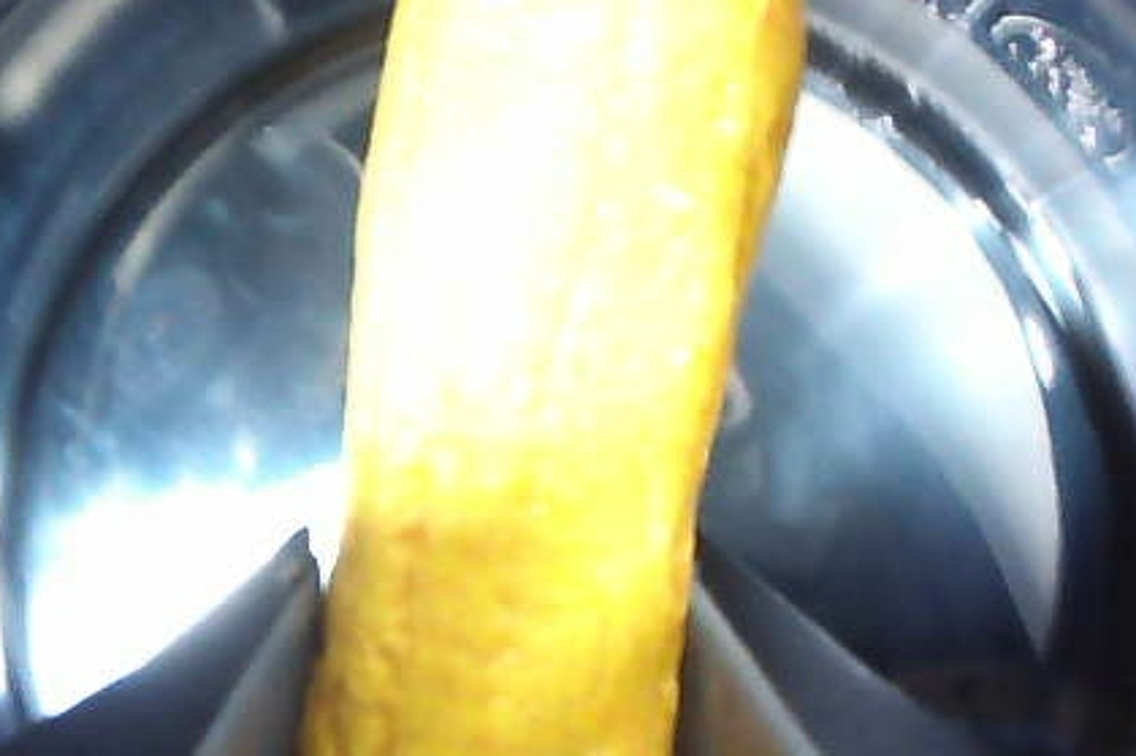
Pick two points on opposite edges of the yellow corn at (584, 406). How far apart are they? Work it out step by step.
Physical size ≈ 3.3 cm
Edges: (351, 363), (713, 431)
Size in the image = √((713 - 351)² + (431 - 363)²) = 368 px
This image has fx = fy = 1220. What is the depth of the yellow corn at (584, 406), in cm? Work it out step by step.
Distance = focal length · physical size / size in the image = 1220 · 3.3 / 368 = 10.9 cm
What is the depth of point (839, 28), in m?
0.18
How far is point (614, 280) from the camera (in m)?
0.10
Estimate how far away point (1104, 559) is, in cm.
17.7
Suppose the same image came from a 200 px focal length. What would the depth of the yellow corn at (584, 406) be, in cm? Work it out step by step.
Distance = focal length · physical size / size in the image = 200 · 3.3 / 368 = 1.8 cm
